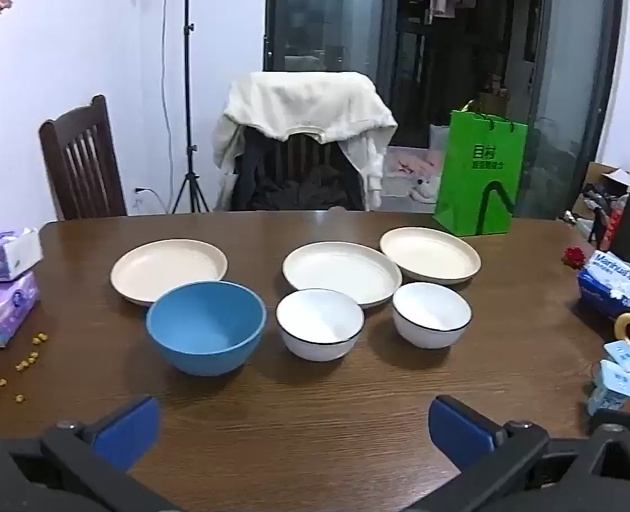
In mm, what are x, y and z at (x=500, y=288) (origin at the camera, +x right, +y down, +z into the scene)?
(352, 57, 749)

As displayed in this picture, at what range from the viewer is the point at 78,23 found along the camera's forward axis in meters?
0.985

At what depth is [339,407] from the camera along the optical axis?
1.593 ft

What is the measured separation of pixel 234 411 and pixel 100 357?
0.213m

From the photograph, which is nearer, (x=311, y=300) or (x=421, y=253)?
(x=311, y=300)

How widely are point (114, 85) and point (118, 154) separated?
10.98 inches

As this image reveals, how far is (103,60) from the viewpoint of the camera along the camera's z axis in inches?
49.08

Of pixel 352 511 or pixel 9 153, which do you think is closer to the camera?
pixel 352 511

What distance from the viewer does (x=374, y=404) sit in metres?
0.492

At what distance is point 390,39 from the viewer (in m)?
2.065

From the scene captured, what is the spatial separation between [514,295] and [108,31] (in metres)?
1.531

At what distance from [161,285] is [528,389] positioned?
0.597 meters

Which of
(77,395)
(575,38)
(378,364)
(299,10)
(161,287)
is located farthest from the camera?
(575,38)

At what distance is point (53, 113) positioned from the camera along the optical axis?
2.957 ft

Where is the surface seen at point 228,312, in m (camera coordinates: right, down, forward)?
(-0.120, 0.077, 0.573)

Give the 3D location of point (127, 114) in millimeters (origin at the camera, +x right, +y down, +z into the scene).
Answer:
(-772, -607, 1575)

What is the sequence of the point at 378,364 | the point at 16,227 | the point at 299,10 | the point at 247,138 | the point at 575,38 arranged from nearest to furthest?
1. the point at 378,364
2. the point at 16,227
3. the point at 247,138
4. the point at 299,10
5. the point at 575,38

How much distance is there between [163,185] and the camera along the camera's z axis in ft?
6.407

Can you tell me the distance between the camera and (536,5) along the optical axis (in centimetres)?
316.8

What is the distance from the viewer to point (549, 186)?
2782mm

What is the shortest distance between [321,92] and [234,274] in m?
1.041

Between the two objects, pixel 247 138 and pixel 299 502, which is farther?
pixel 247 138

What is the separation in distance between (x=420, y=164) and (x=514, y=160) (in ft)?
9.370
